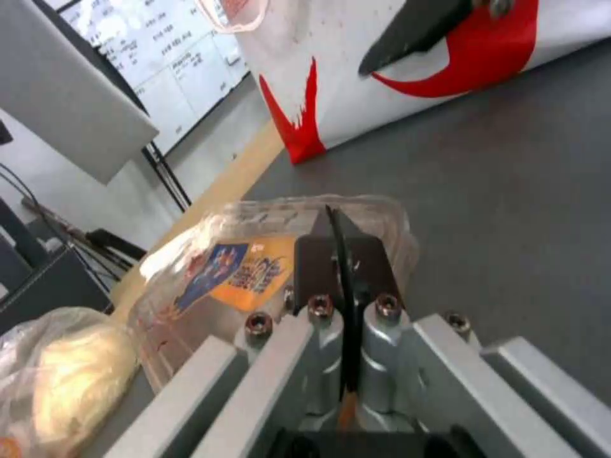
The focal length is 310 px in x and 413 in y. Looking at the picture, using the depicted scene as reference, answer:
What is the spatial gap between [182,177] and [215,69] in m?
0.788

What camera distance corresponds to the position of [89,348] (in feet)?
0.789

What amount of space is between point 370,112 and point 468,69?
0.077 meters

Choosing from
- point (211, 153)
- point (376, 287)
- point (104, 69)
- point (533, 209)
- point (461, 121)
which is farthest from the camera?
point (211, 153)

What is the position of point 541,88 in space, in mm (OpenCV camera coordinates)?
(148, -67, 191)

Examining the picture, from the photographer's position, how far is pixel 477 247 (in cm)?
14.4

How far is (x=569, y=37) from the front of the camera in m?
0.168

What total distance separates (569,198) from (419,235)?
0.065 metres

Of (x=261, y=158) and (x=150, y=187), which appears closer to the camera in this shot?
(x=261, y=158)

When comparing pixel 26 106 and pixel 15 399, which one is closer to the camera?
pixel 15 399

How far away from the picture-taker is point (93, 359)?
0.237 m

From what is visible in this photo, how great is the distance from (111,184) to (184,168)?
60.0cm

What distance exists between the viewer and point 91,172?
1.532 meters

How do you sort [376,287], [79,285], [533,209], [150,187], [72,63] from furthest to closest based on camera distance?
[150,187], [72,63], [79,285], [533,209], [376,287]

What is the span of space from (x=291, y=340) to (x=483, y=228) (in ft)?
0.377

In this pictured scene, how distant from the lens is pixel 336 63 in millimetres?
234

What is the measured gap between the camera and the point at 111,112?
1336 millimetres

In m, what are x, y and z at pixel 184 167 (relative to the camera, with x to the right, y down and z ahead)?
(-1.088, -0.434, 2.803)

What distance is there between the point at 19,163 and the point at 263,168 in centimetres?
246.0

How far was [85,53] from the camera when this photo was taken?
135.4 cm

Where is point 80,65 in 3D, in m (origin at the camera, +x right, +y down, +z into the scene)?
(-0.865, -0.479, 1.179)

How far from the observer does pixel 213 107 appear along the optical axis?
2.770 m

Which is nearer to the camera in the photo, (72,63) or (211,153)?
(72,63)
